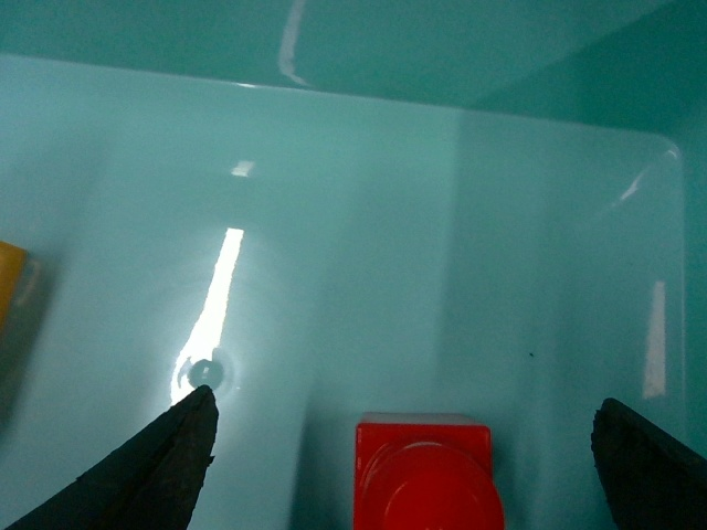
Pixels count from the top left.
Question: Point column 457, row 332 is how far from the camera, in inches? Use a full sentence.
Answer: Point column 457, row 332 sits 5.7 inches from the camera.

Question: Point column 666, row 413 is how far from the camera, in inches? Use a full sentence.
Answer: Point column 666, row 413 sits 5.4 inches from the camera.

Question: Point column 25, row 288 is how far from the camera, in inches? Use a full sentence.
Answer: Point column 25, row 288 sits 6.0 inches from the camera.

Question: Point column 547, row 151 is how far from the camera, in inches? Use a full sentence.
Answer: Point column 547, row 151 sits 6.1 inches from the camera.

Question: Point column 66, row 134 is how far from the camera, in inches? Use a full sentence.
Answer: Point column 66, row 134 sits 6.5 inches from the camera.

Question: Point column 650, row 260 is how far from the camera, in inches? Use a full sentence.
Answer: Point column 650, row 260 sits 5.8 inches from the camera.

